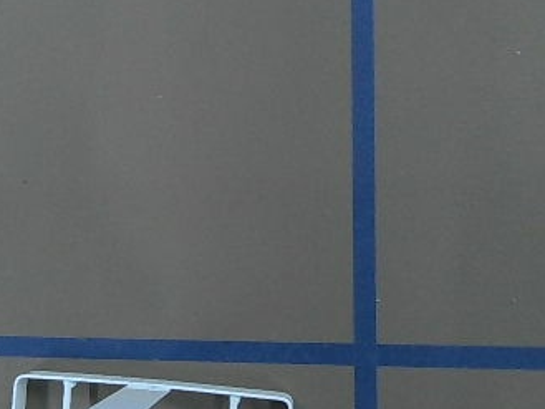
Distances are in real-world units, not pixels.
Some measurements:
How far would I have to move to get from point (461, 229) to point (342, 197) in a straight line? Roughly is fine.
around 5 cm
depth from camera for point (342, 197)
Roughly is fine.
around 36 cm
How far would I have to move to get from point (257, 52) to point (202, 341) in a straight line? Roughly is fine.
around 14 cm
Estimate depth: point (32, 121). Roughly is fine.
around 38 cm
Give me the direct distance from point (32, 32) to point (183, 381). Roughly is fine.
around 19 cm
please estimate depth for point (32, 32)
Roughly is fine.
around 38 cm
